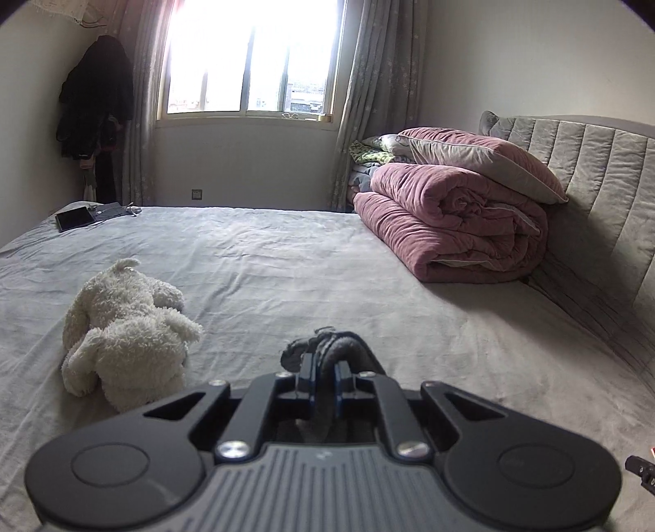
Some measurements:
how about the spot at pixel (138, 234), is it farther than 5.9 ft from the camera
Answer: no
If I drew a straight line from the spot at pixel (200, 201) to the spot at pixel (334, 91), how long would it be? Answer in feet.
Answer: 4.4 ft
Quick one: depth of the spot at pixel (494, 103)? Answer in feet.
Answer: 3.9 ft
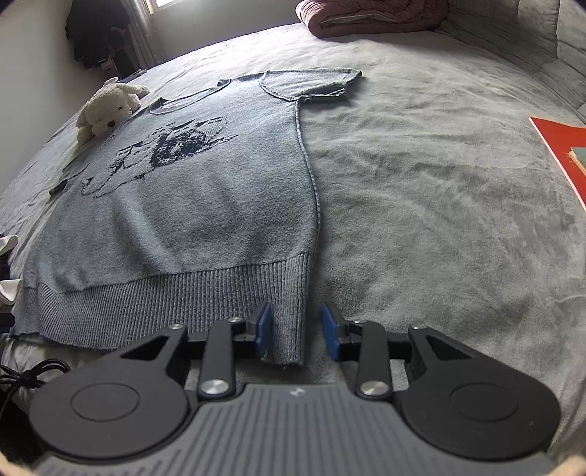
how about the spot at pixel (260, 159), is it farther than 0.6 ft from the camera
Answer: yes
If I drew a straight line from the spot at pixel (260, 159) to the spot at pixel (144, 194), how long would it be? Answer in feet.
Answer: 0.5 ft
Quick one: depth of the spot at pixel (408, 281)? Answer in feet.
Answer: 0.5 ft
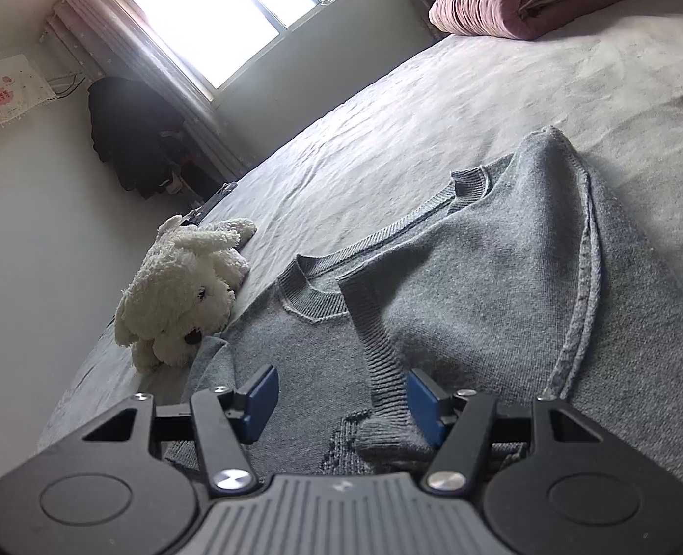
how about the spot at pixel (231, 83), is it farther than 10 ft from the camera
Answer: no
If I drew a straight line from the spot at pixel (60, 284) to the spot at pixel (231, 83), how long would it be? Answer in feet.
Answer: 5.4 ft
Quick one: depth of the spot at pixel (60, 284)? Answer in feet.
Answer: 4.9 ft
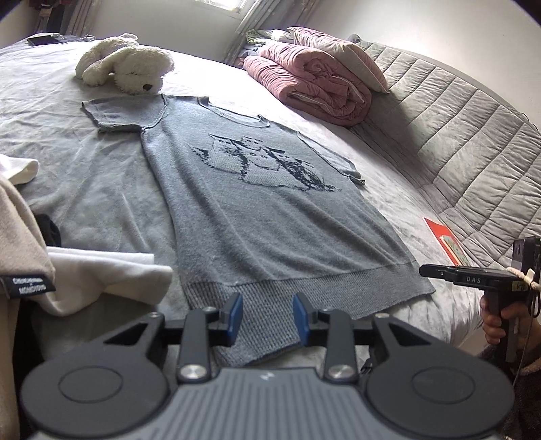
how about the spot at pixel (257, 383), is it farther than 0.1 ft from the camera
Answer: yes
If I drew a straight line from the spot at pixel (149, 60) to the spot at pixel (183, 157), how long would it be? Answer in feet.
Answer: 1.0 ft
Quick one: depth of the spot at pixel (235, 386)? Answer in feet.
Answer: 0.2 ft
